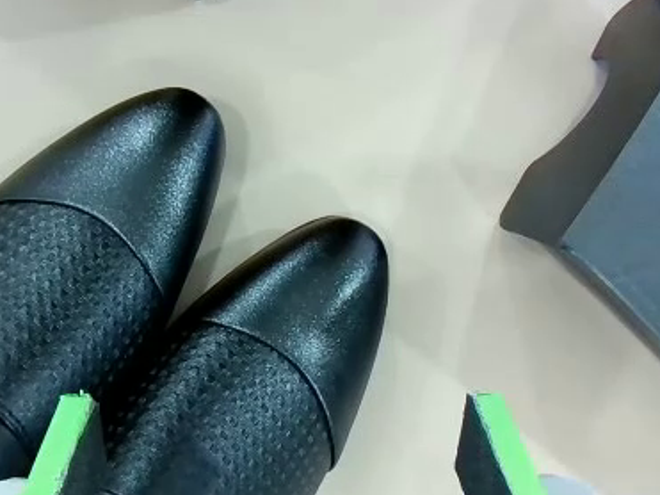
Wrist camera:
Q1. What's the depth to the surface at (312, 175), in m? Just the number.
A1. 0.272

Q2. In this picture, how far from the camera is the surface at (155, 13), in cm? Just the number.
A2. 26.2

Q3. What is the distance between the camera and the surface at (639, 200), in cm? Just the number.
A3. 23.7

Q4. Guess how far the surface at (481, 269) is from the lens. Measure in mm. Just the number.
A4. 287

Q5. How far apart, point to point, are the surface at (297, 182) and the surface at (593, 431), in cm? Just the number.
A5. 19.0

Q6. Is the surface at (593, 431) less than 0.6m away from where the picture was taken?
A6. Yes.

